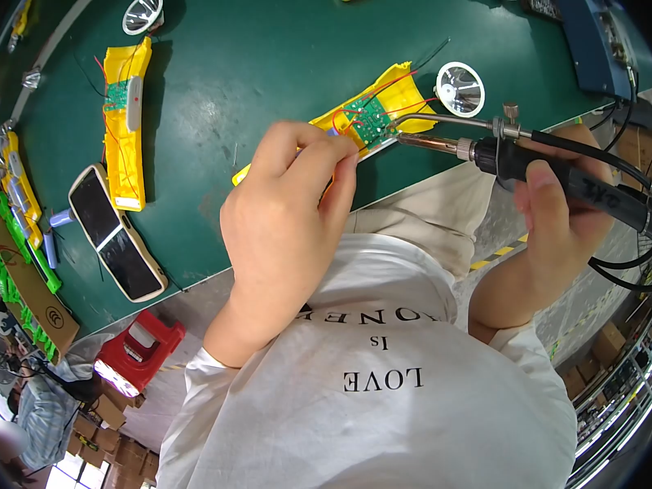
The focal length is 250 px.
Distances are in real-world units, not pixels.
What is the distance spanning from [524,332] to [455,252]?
19.0 centimetres

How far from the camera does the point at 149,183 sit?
19.2 centimetres

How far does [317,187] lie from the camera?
121 millimetres

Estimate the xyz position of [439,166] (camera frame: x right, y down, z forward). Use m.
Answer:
(0.099, -0.067, 0.199)

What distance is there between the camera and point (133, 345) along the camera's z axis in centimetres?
116.5

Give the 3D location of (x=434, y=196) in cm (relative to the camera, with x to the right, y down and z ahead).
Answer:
(17.9, -7.7, 38.5)

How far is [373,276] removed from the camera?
1.029ft

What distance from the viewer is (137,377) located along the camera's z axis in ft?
2.900

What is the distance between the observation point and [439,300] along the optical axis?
0.331m

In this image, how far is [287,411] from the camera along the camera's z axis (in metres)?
0.158

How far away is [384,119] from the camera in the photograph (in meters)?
0.156

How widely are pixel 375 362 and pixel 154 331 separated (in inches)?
58.51

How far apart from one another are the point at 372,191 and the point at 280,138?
0.361 ft

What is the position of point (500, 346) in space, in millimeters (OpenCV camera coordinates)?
(201, 116, 222)

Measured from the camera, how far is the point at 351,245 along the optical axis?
1.127ft
